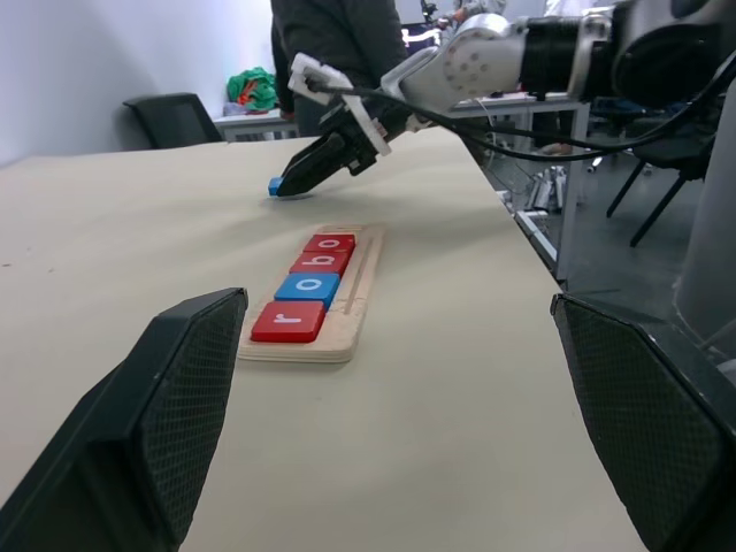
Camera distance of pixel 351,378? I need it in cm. about 19 centimeters
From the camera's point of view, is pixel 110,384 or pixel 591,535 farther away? pixel 591,535
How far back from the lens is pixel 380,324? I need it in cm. about 22 centimeters
